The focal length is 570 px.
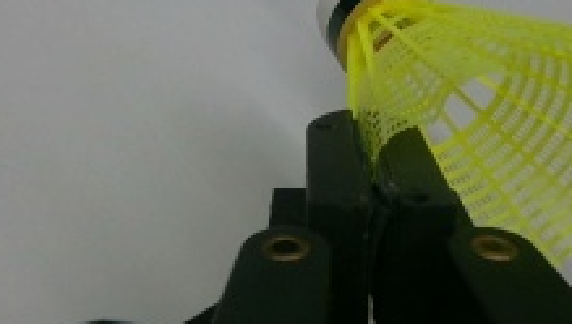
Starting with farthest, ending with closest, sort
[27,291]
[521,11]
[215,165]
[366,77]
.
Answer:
1. [521,11]
2. [215,165]
3. [27,291]
4. [366,77]

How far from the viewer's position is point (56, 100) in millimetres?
175

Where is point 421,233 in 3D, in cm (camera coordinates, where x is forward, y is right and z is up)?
(7.7, 1.9, -1.0)

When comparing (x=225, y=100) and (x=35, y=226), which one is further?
(x=225, y=100)

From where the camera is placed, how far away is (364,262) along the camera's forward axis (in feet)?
0.26

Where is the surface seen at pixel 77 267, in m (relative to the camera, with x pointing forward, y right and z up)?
(0.148, -0.053, -0.027)

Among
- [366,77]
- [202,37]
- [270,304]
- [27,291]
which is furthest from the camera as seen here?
[202,37]

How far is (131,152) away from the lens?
169 millimetres

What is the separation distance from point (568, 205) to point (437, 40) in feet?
0.14

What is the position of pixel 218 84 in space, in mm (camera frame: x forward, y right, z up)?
(187, -22, 26)

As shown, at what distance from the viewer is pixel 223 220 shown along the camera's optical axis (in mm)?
161

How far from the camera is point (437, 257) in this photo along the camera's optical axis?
0.08 m

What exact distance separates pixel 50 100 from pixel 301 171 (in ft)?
0.26

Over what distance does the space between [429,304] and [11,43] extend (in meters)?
0.16

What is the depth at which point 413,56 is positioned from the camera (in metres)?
0.11

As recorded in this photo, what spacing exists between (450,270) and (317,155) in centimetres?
2.8

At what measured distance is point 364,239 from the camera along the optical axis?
0.08m

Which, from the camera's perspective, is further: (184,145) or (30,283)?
(184,145)

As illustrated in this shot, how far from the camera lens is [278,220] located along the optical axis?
0.09 metres

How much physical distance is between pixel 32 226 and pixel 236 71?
7.9 centimetres

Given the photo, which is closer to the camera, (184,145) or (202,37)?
(184,145)

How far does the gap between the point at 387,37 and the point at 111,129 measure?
9.5 cm

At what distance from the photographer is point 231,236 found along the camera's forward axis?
158 millimetres
